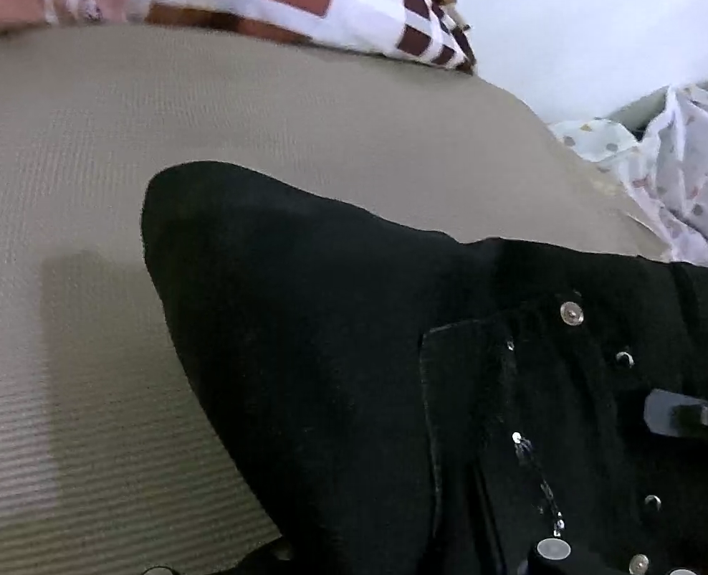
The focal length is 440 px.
What's the range from the camera to the surface at x=200, y=77? Reply in plain English.
=> Approximately 0.295 m.
Is the surface at x=585, y=75 nearer the camera than the surface at x=211, y=94 is?
=> no
Looking at this photo, what's the depth of the surface at x=661, y=87? Reply in plain English.
=> Looks like 0.814 m.
Depth to the surface at x=353, y=190, please. Reply in plain English.
=> Its depth is about 0.287 m.
Let me know whether the surface at x=60, y=340 is farther from the camera than 0.067 m.
=> yes
i need the depth for the surface at x=128, y=556
Reply in plain English.
=> 0.114 m, roughly.
How far would I have to move to get from the surface at x=661, y=87 to the surface at x=585, y=75 in a straight line? Reply in plain English.
=> Close to 0.279 m.
